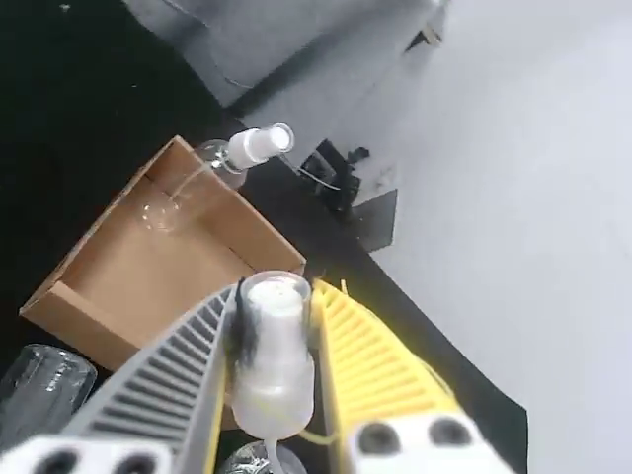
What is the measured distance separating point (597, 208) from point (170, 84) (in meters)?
0.808

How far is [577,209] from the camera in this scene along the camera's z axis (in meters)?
0.898

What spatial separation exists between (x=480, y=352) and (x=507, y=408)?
0.242 m

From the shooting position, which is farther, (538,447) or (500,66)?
(500,66)

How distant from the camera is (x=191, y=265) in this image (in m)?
0.385

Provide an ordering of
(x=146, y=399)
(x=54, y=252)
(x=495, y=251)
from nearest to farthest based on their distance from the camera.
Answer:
1. (x=146, y=399)
2. (x=54, y=252)
3. (x=495, y=251)

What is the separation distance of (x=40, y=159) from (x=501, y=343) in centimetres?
88.0

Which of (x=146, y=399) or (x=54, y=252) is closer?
(x=146, y=399)

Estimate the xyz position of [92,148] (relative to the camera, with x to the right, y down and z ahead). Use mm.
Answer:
(-177, -69, 375)

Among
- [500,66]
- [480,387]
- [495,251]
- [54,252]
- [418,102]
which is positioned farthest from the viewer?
[418,102]

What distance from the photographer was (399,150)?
150.1 cm

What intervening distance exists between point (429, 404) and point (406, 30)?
0.566 meters

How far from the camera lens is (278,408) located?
115mm

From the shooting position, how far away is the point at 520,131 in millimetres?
1098

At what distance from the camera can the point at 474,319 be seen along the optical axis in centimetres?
99.7

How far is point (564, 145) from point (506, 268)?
294 mm

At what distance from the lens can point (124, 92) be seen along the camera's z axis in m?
0.432

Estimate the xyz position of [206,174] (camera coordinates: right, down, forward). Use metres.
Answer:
(-0.070, -0.041, 0.320)

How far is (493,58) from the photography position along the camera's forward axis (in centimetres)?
128.1

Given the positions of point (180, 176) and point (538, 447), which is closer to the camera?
point (180, 176)

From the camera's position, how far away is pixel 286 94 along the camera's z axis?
617 mm

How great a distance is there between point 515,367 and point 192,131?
2.481ft

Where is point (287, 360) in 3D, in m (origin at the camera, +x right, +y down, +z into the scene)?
(-0.004, 0.033, 0.115)
